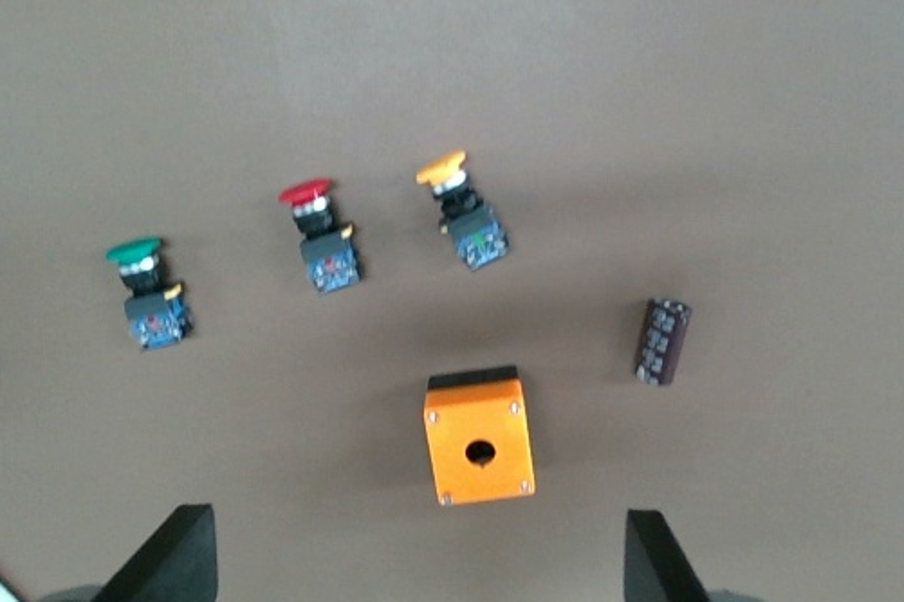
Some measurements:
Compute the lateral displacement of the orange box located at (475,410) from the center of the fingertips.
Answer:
0.6 in right to line up with the orange box located at (475,410).
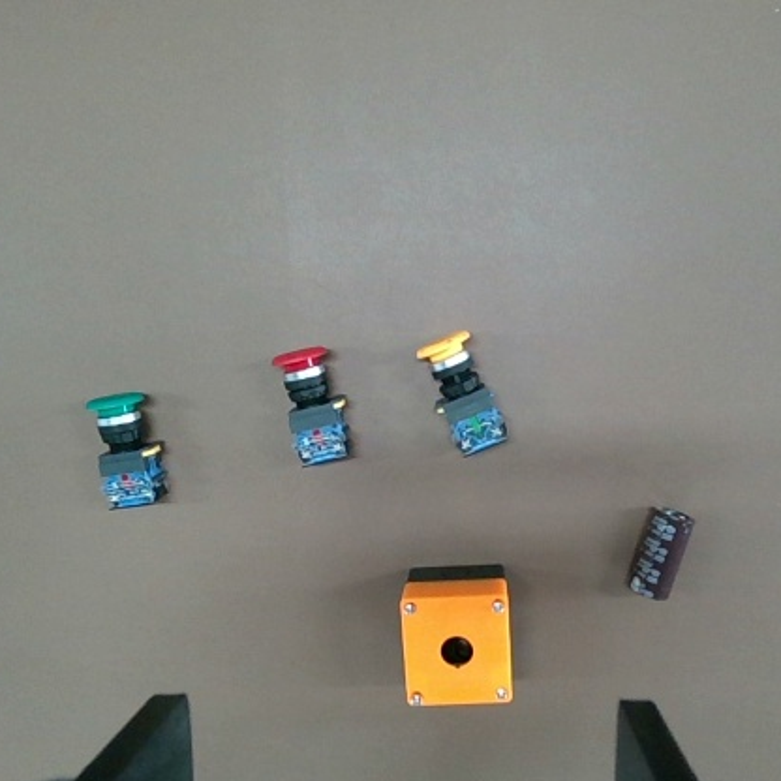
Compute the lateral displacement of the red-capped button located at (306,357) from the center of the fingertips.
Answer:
3.5 in left to line up with the red-capped button located at (306,357).
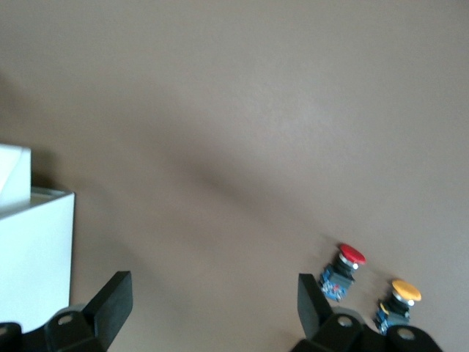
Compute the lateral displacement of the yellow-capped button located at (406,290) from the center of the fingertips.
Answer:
10.3 in right to line up with the yellow-capped button located at (406,290).
